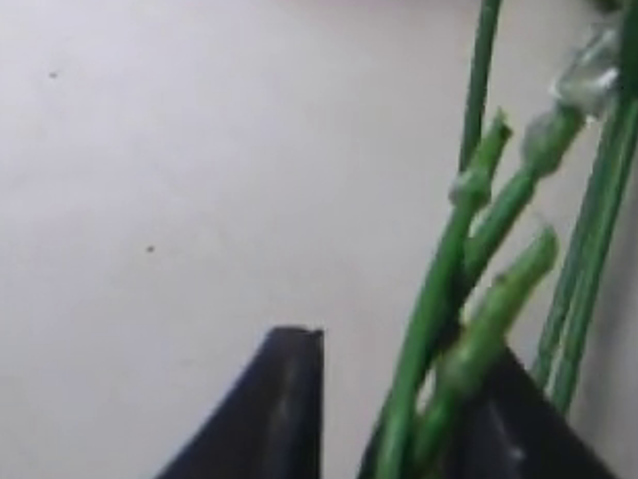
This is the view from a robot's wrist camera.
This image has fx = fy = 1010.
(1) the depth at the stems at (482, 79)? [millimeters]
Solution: 185 mm.
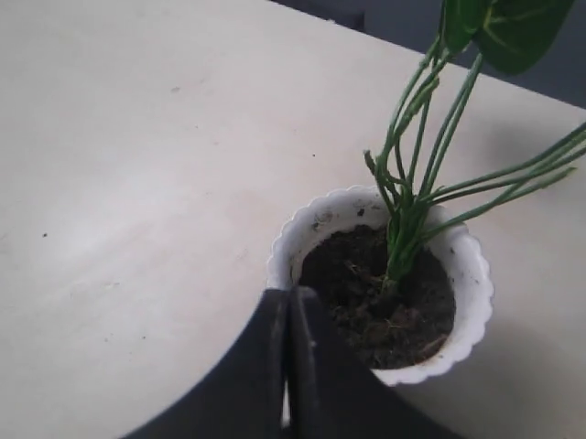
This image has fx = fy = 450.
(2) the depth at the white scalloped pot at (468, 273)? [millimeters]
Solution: 256 mm.
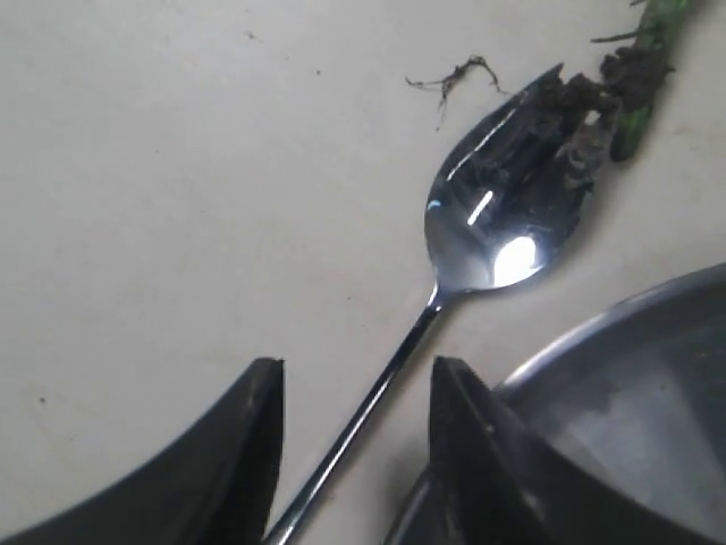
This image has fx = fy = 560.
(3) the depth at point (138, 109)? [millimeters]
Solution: 166 mm.
